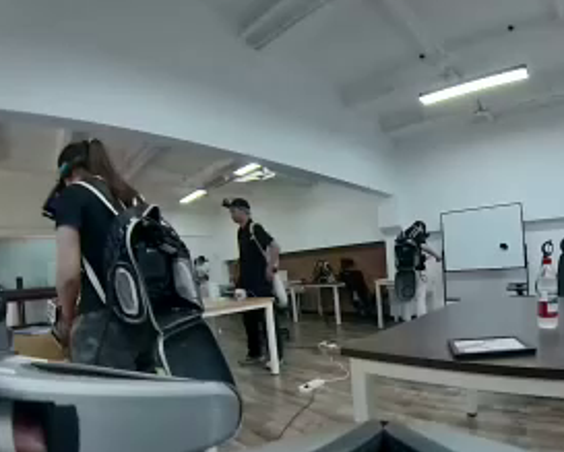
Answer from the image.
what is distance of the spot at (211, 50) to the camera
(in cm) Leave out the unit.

303.9

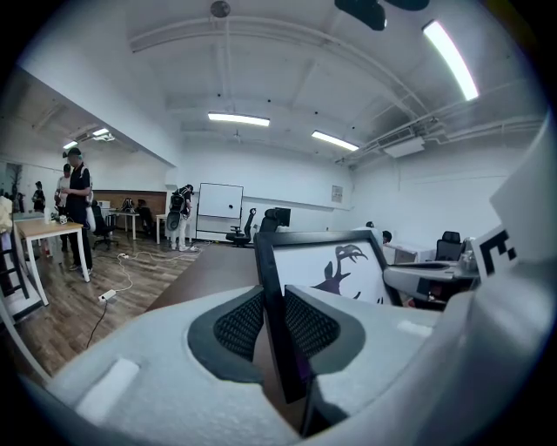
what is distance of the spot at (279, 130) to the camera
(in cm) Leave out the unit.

312.2

